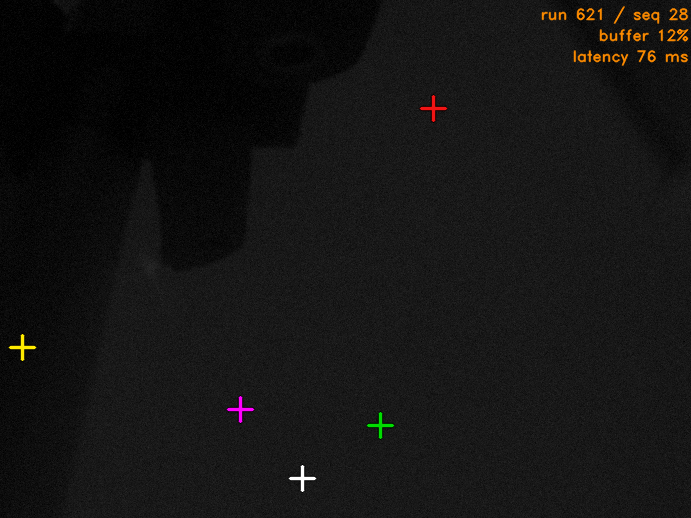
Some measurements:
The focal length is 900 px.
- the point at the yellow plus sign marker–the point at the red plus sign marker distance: 102 millimetres
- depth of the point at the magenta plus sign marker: 154 millimetres
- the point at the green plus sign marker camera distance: 174 millimetres
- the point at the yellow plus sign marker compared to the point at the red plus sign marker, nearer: The point at the yellow plus sign marker
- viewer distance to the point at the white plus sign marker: 169 millimetres
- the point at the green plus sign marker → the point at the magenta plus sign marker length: 32 millimetres
